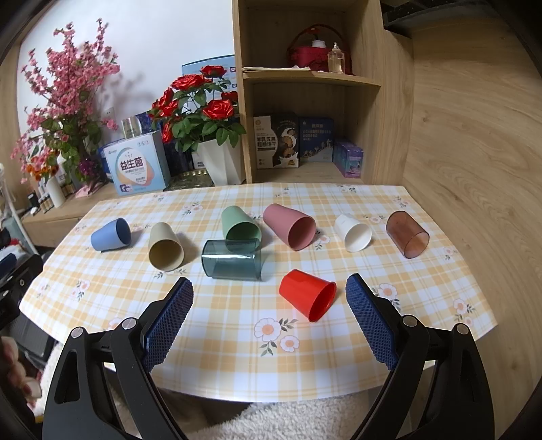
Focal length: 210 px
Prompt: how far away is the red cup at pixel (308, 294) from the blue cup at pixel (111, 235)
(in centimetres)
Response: 45.1 centimetres

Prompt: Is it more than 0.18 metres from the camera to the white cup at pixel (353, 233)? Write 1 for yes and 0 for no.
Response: 1

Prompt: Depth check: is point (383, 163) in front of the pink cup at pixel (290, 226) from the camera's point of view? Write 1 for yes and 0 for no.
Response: 0

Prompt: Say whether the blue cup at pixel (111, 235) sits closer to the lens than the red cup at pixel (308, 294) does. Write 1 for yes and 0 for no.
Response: 0

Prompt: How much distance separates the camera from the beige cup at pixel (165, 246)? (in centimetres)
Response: 40.7 centimetres

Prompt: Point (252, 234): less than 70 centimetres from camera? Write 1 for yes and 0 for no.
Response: 1

